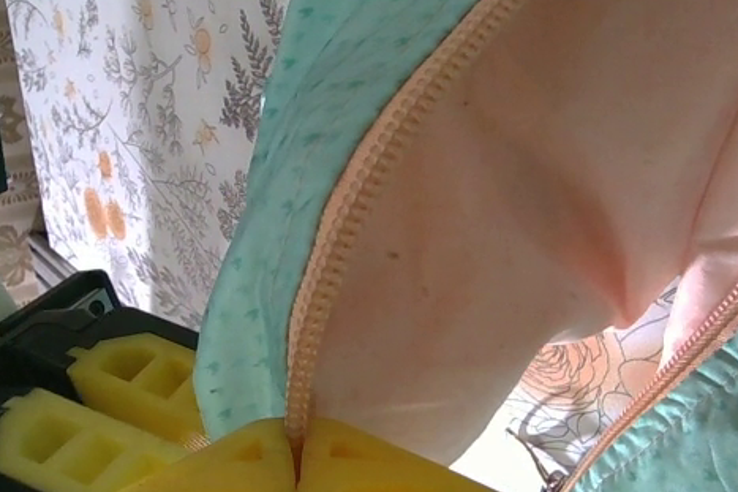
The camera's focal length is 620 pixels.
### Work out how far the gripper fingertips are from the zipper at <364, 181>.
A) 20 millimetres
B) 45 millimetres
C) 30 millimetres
B

